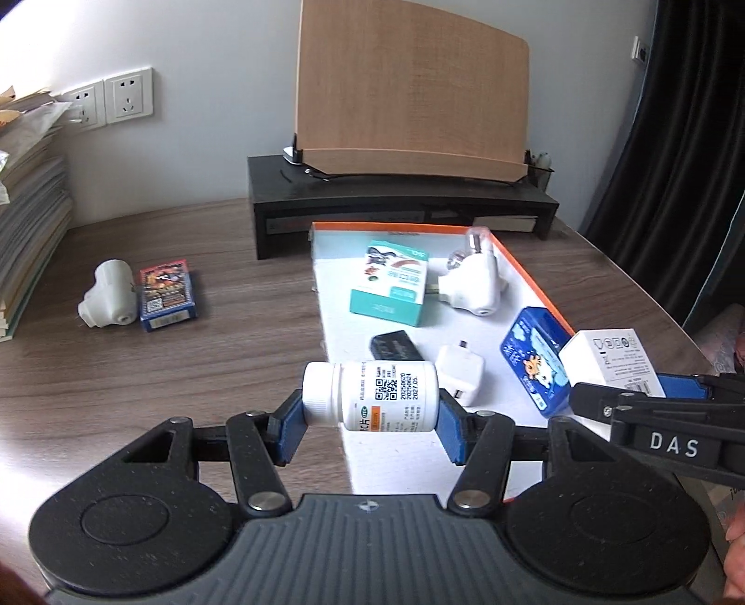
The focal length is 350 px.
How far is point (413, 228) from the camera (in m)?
0.412
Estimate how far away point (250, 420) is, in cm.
9.8
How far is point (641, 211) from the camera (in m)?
0.690
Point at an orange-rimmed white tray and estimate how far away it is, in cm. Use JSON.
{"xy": [522, 276], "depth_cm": 36.6}
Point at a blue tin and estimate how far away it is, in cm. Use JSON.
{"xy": [536, 365], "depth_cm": 27.9}
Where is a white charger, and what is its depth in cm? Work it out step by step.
Pixel: (459, 374)
Endpoints: (437, 355), (480, 388)
Size in the image = sqrt((480 - 437)^2 + (388 - 355)^2) = 54 px
Actual size: about 4.4 cm
Depth = focal length * actual size / size in the image = 350 * 4.4 / 54 = 28.5 cm
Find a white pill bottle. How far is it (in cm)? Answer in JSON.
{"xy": [369, 395], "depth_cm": 13.3}
